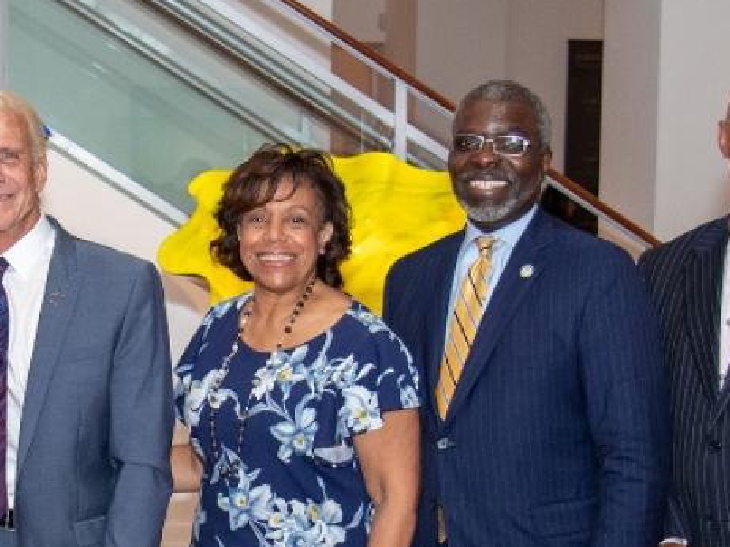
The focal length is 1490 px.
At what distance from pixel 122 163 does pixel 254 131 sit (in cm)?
48

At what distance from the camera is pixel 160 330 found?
99.3 inches

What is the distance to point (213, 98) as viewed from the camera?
16.6 feet

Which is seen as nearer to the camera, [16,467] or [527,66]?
[16,467]

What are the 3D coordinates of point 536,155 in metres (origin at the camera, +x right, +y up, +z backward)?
(0.29, 0.21, -2.70)

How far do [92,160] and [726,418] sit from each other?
2.75 meters

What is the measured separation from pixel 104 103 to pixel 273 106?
596 mm

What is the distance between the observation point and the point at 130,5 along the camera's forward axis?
16.3ft

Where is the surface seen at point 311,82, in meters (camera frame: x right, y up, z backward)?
(-0.19, 0.66, -5.17)

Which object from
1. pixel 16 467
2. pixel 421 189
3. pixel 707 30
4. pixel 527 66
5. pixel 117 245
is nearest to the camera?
pixel 16 467

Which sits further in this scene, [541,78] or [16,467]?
[541,78]

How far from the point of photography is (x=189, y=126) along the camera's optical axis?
16.5 feet

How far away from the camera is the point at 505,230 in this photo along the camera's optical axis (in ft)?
8.84

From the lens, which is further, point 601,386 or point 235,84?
point 235,84

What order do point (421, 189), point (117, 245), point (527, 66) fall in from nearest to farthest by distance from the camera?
point (421, 189) < point (117, 245) < point (527, 66)

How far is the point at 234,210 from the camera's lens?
8.41 feet

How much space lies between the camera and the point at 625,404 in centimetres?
252

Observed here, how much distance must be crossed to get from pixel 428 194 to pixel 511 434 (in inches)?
58.6

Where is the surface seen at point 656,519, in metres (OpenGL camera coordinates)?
(0.46, -0.40, -2.56)

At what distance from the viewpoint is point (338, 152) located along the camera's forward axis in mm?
5268

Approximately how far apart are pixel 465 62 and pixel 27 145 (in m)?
7.90

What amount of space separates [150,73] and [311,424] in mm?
2773

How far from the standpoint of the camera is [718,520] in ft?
8.73
